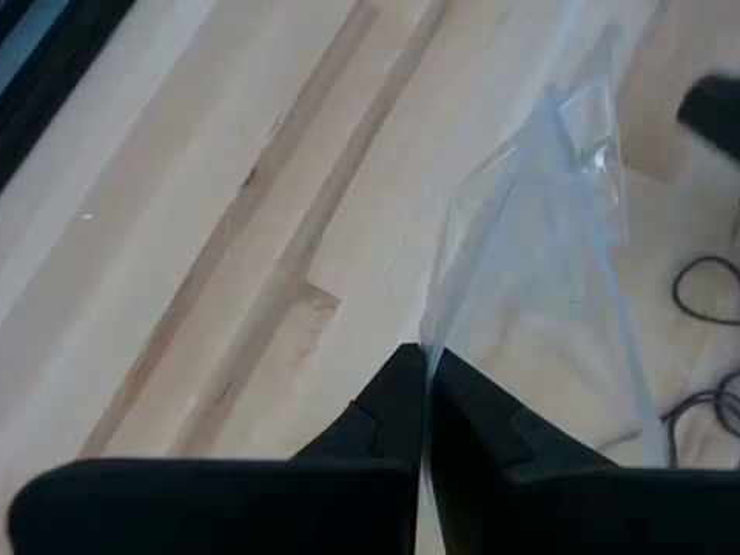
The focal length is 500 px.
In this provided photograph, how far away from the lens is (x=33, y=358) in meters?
0.284

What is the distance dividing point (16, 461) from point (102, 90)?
229mm

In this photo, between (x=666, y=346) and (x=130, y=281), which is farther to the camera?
(x=130, y=281)

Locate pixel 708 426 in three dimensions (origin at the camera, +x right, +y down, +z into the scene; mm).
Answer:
(163, 72, 235)

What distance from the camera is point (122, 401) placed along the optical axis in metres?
0.272

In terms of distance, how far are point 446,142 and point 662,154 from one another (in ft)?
0.387

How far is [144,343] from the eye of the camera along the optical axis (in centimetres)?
27.9

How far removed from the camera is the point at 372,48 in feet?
1.012

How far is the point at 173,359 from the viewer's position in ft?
0.900

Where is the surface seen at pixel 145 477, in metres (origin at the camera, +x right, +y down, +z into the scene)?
(-0.015, 0.014, 0.034)

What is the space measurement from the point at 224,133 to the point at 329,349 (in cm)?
14.8

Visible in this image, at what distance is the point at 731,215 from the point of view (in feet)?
0.846

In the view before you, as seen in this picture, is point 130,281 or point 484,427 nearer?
point 484,427

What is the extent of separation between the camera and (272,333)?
0.891 ft

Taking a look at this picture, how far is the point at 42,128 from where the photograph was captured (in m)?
0.318

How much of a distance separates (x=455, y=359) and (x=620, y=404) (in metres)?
0.188

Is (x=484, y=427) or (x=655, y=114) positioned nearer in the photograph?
(x=484, y=427)

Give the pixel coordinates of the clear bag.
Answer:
[541, 293]
